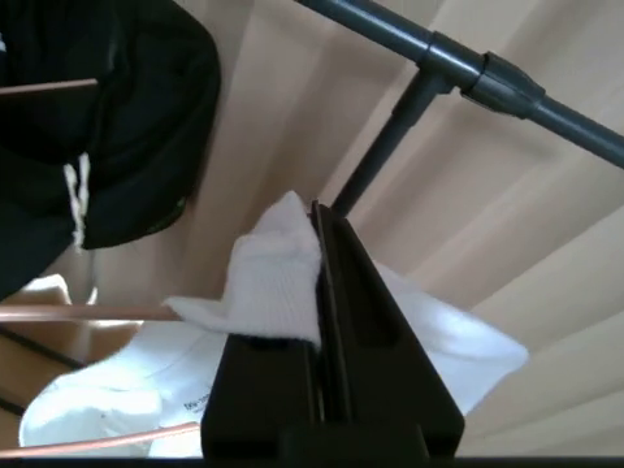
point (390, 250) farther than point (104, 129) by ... 0.36 metres
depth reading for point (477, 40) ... 0.53 metres
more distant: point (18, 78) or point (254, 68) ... Point (254, 68)
